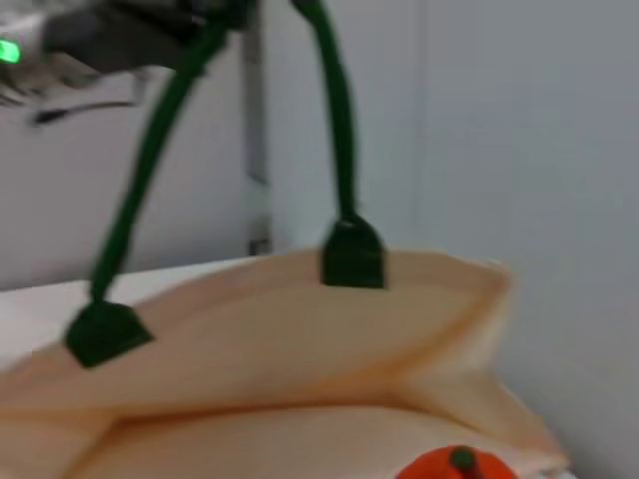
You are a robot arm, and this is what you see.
Prompt: Camera-to-point at (511, 420) range, in inches? No need to be exact. Return JSON.
Response: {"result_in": 18}

Prompt: depth from camera for the point at (170, 305)
Report lengths in inches. No need to be exact. Return JSON.
Response: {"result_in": 16}

Prompt: Measured from the camera, is the point at (600, 175) farther than the point at (246, 154)? Return JSON.
Response: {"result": false}

